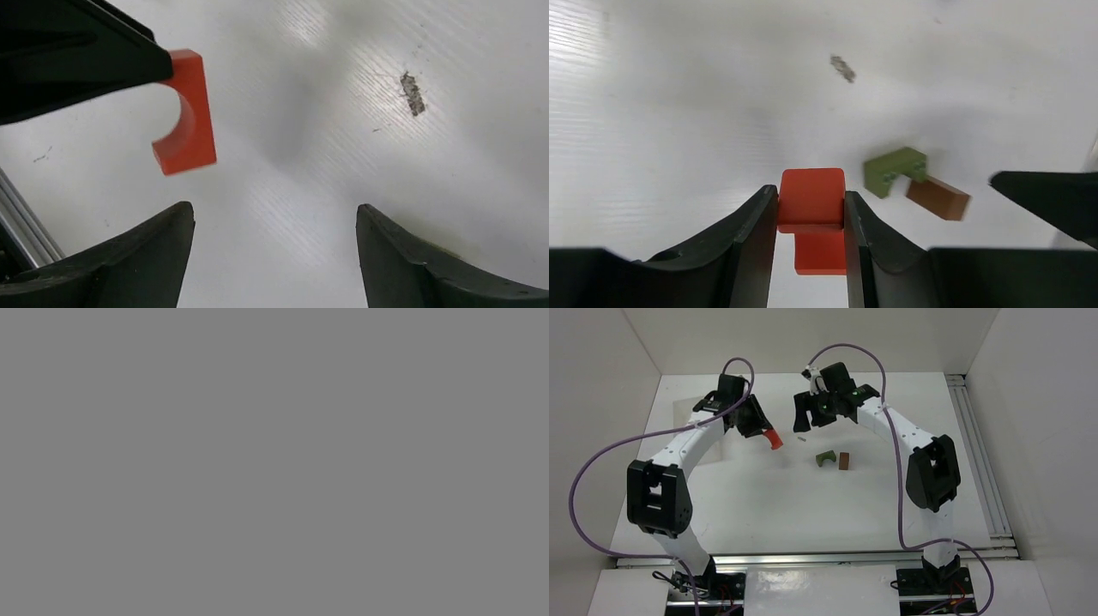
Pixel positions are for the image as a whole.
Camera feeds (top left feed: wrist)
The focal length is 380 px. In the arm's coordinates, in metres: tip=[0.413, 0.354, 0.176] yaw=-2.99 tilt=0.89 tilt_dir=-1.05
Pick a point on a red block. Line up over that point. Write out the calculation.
Red block: pixel (188, 122)
Going straight down, the gripper lands at: (362, 177)
Error right in the image ~ -0.066 m
Error up in the image ~ 0.037 m
Image right, in the arm's axes = (cos(yaw), sin(yaw)) = (cos(-2.99), sin(-2.99)) = (-0.989, -0.151)
Image up, in the arm's axes = (-sin(yaw), cos(yaw)) = (0.151, -0.989)
Move = error right * image right + error up * image up = -0.066 * (-0.989, -0.151) + 0.037 * (0.151, -0.989) = (0.071, -0.027) m
Goal = tip + move = (0.413, 0.354) + (0.071, -0.027) = (0.484, 0.327) m
Distance to move = sqrt(0.071**2 + (-0.027)**2) = 0.076 m
Lined up already (within 0.02 m)? 0.076 >= 0.02, so no
